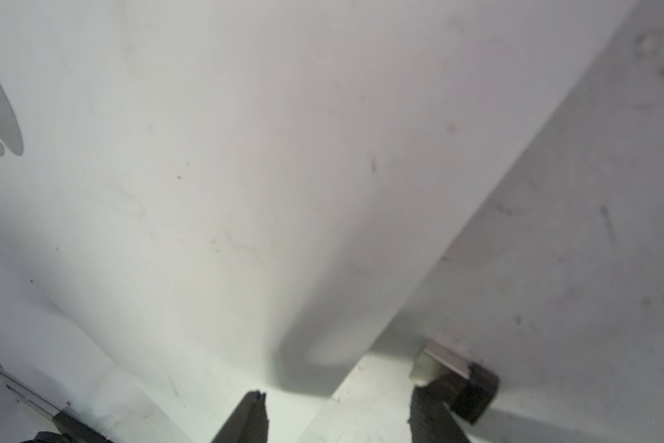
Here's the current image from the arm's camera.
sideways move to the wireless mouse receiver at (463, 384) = 3 cm right
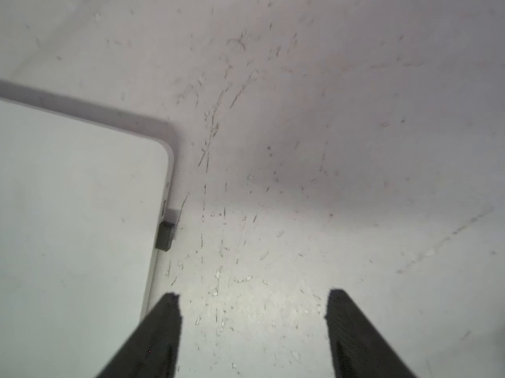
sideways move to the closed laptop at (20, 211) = 14 cm left
